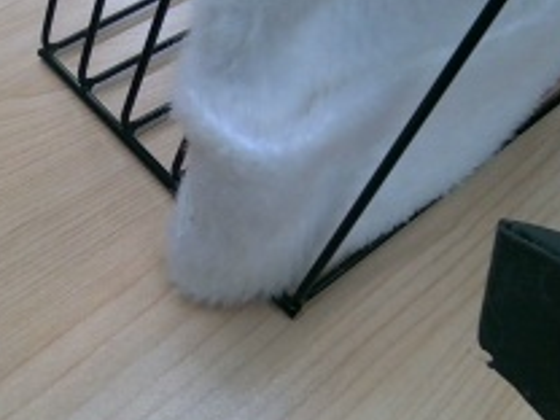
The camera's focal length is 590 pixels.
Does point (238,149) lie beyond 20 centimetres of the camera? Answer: no
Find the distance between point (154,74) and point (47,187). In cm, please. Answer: 7.1 centimetres
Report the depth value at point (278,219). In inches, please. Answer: 6.1 inches
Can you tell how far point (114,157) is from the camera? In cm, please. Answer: 21.7 centimetres
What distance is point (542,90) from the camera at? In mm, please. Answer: 221 millimetres
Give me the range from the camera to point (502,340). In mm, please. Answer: 99 millimetres
